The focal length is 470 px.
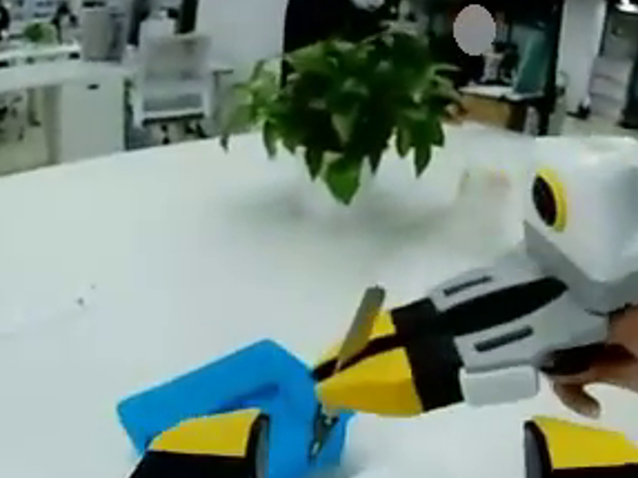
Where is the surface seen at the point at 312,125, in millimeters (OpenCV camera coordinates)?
(-12, -171, 701)

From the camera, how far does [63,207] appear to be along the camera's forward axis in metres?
0.772

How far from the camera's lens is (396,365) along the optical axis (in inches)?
7.74

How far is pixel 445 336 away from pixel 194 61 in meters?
2.844

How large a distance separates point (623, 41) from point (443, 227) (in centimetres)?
483.9

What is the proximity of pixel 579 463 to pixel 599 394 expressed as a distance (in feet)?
1.485

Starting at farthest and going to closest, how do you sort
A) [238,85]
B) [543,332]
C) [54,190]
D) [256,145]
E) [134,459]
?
[256,145]
[54,190]
[238,85]
[134,459]
[543,332]

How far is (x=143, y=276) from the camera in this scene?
0.612m

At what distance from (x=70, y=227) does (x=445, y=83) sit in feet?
2.232

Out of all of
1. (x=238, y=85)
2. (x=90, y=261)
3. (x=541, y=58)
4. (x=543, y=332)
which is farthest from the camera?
(x=541, y=58)

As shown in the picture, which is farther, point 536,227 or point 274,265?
point 274,265

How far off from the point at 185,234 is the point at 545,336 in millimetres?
634

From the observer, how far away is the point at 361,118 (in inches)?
25.88

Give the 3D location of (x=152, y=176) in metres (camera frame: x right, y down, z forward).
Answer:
(-0.354, -0.122, 0.941)

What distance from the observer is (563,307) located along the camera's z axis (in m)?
0.184

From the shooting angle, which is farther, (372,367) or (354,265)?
(354,265)

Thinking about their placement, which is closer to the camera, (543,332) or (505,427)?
(543,332)

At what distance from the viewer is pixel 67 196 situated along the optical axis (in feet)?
2.683

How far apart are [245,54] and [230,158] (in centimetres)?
246.4

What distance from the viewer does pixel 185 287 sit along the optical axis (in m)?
0.597

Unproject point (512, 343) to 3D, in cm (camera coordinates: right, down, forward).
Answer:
(7.9, 4.5, 18.2)

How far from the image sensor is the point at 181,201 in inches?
33.26

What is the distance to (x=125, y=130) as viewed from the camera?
8.604 ft
